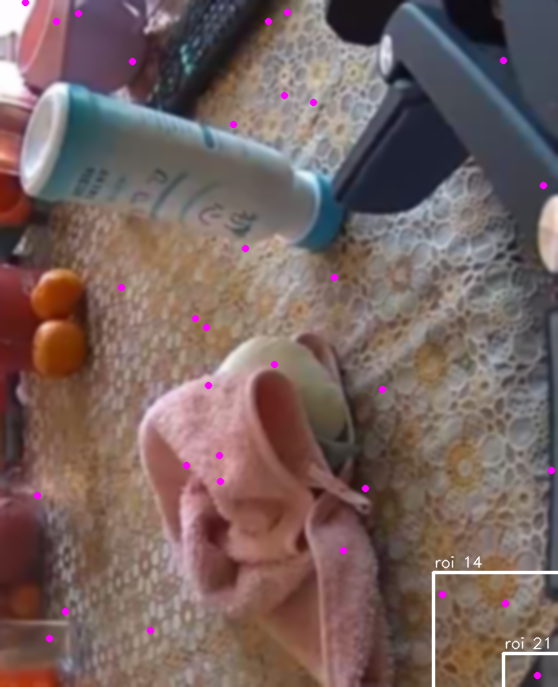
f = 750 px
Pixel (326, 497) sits 32.6 centimetres from the camera.
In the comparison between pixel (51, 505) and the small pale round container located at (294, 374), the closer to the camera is the small pale round container located at (294, 374).
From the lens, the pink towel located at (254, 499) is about 33.3 centimetres away.
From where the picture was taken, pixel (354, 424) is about 35.5 centimetres away.
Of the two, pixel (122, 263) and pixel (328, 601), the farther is pixel (122, 263).
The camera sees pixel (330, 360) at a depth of 37.2 centimetres.
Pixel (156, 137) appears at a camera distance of 31.1 centimetres.
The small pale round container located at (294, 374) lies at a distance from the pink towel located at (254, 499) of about 5.9 centimetres.
